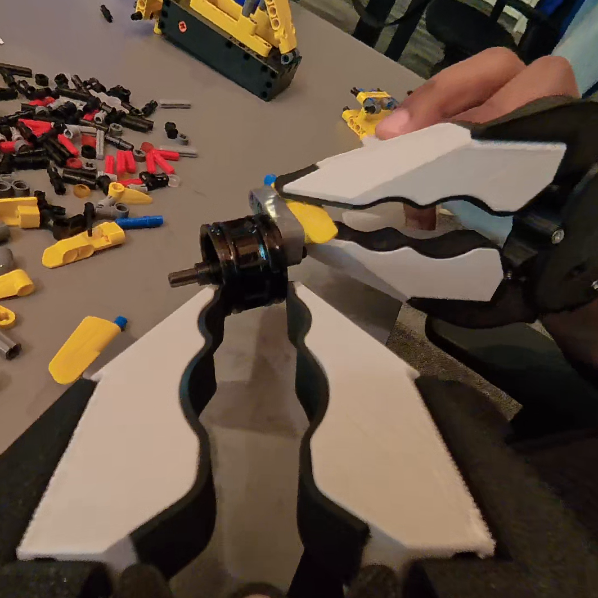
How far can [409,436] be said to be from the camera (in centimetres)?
8.2

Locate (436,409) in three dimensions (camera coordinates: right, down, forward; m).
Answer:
(0.026, 0.022, 0.088)

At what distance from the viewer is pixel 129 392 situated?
8.6cm

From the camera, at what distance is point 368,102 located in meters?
0.398

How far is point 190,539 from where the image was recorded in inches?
2.68

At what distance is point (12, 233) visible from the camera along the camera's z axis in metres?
0.192

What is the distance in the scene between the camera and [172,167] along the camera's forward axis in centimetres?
26.2

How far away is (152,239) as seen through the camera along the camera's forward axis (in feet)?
0.736

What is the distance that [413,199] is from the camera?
16.4cm

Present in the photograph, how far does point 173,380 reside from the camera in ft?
0.297
